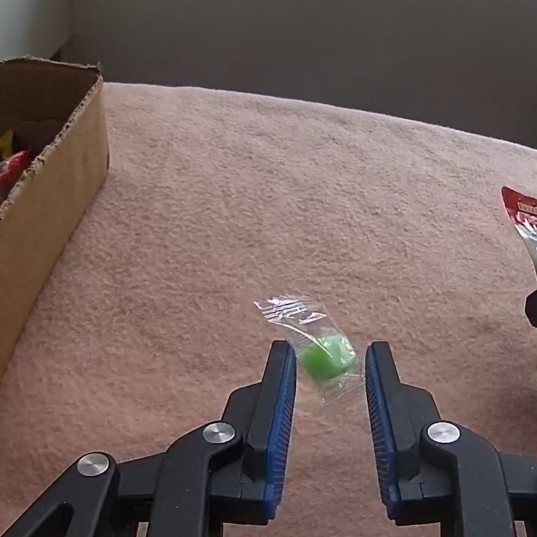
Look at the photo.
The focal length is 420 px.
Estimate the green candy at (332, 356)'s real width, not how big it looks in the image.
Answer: Roughly 15 mm.
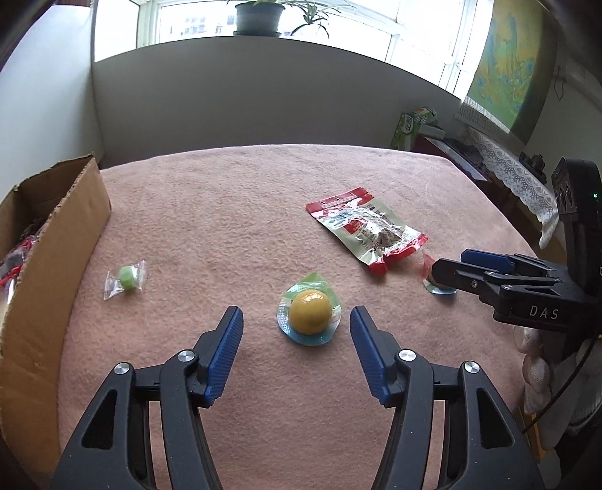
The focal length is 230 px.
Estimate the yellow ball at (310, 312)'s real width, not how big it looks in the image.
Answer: Roughly 23 mm.
